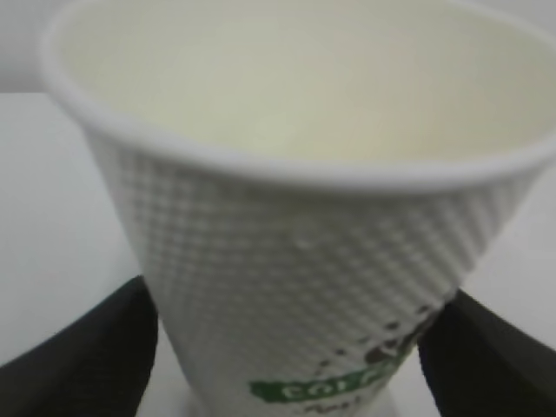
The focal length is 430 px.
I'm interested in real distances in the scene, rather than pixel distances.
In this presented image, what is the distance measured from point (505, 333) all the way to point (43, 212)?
191 mm

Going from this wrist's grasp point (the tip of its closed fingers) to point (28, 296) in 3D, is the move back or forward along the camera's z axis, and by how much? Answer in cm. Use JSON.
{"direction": "forward", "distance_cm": 4.1}

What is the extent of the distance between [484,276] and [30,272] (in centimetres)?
18.7

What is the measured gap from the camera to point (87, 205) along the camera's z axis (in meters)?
0.20

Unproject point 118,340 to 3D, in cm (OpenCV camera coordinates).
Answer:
(-3.5, 3.2, 9.5)

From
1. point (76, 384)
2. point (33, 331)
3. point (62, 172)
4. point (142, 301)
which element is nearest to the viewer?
point (76, 384)

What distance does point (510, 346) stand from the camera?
0.266ft

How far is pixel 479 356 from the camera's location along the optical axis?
0.09 meters

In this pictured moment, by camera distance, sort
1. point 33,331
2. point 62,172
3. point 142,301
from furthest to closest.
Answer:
point 62,172
point 33,331
point 142,301

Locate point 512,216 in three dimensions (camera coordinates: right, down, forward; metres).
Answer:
(0.117, 0.011, 0.215)

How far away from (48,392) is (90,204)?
14.9 cm

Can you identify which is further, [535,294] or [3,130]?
[3,130]

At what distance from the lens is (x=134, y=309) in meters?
0.10

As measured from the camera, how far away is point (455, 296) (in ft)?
0.34

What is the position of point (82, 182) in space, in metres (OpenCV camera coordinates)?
(-0.099, -0.006, 0.218)

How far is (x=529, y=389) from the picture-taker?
0.07 metres

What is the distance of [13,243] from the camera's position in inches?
7.19

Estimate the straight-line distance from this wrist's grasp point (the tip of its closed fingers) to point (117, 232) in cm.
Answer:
10.3

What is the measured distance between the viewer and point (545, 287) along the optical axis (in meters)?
0.18

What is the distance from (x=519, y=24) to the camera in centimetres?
33.0

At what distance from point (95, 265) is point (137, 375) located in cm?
8.2

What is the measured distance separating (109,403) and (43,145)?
0.629 ft

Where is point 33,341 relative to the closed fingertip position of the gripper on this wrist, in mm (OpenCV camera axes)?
(-86, 19, 27)

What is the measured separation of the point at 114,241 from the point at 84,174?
0.182 feet

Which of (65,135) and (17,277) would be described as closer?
(17,277)

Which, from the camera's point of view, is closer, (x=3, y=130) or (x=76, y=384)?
(x=76, y=384)

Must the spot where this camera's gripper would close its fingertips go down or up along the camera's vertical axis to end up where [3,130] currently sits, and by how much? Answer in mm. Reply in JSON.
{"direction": "up", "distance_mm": 69}
